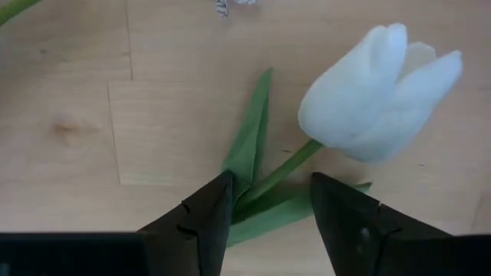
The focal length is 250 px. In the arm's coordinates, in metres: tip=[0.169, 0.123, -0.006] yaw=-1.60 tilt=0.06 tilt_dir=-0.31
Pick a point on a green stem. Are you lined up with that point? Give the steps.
Green stem: at (288, 168)
Spot straight below the gripper: (270, 181)
Offset right in the image: about 0.008 m
Offset up in the image: about 0.006 m
Image right, in the arm's axes = (cos(yaw), sin(yaw)) = (cos(-1.60), sin(-1.60)) = (-0.029, -1.000)
Image up, in the arm's axes = (-sin(yaw), cos(yaw)) = (1.000, -0.029)
Move = offset right * image right + offset up * image up = 0.008 * (-0.029, -1.000) + 0.006 * (1.000, -0.029) = (0.006, -0.008) m
Target = tip + move = (0.169, 0.123) + (0.006, -0.008) = (0.175, 0.115) m
Distance to move = sqrt(0.006^2 + (-0.008)^2) = 0.010 m
Lined up (within 0.02 m)? 0.010 < 0.02, so yes
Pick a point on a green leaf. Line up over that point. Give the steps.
Green leaf: at (242, 161)
Spot straight below the gripper: (270, 181)
Offset right in the image: about -0.012 m
Offset up in the image: about 0.010 m
Image right, in the arm's axes = (cos(yaw), sin(yaw)) = (cos(-1.60), sin(-1.60)) = (-0.029, -1.000)
Image up, in the arm's axes = (-sin(yaw), cos(yaw)) = (1.000, -0.029)
Move = offset right * image right + offset up * image up = -0.012 * (-0.029, -1.000) + 0.010 * (1.000, -0.029) = (0.010, 0.012) m
Target = tip + move = (0.169, 0.123) + (0.010, 0.012) = (0.179, 0.135) m
Distance to move = sqrt(0.010^2 + 0.012^2) = 0.016 m
Lined up already (within 0.02 m)? 0.016 < 0.02, so yes
